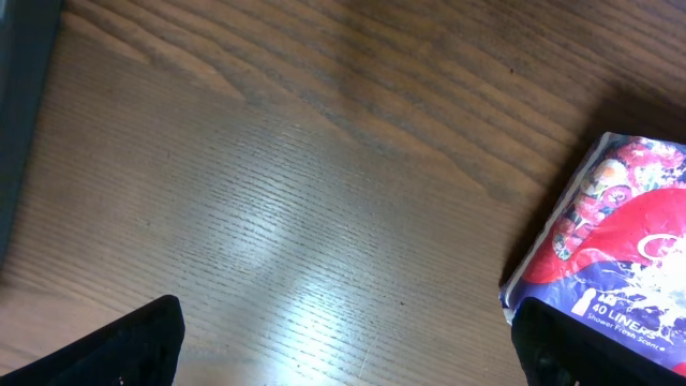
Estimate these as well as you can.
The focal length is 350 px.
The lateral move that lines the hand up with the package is 0.130 m to the right.
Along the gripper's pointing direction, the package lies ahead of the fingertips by 0.068 m.
